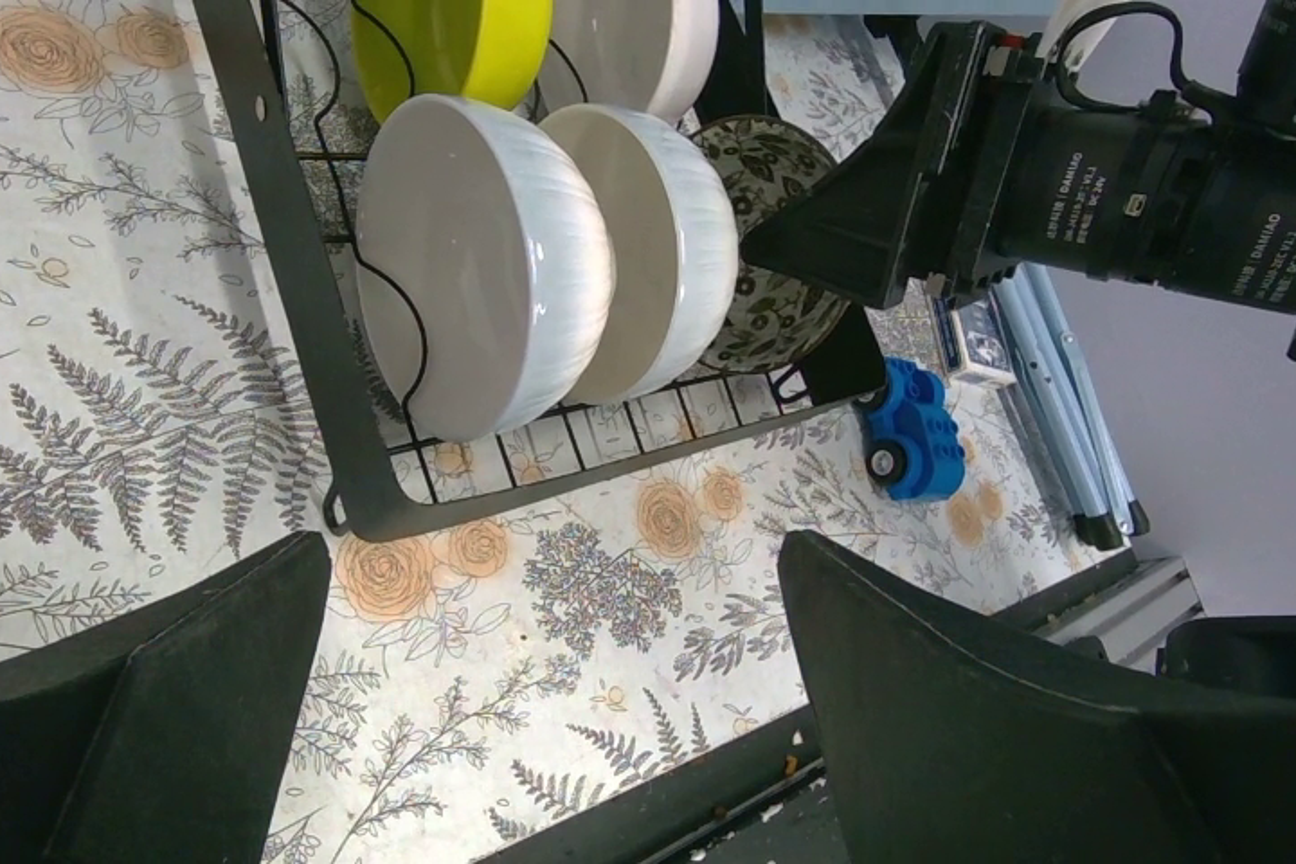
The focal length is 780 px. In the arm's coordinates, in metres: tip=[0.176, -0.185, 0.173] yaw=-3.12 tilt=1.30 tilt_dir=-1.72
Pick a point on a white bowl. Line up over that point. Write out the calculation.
White bowl: at (479, 224)
Spot straight below the gripper: (320, 634)
Gap right in the image ≈ 0.007 m
Gap up in the image ≈ 0.116 m
Image right, in the arm's axes = (cos(yaw), sin(yaw)) = (cos(-3.12), sin(-3.12)) = (-1.000, -0.022)
Image up, in the arm's axes = (-sin(yaw), cos(yaw)) = (0.022, -1.000)
Move = gap right * image right + gap up * image up = 0.007 * (-1.000, -0.022) + 0.116 * (0.022, -1.000) = (-0.004, -0.116) m
Goal = tip + move = (0.176, -0.185) + (-0.004, -0.116) = (0.172, -0.301) m
Distance to move = sqrt((-0.004)^2 + (-0.116)^2) = 0.116 m
Lined up already (within 0.02 m)? 0.116 >= 0.02, so no
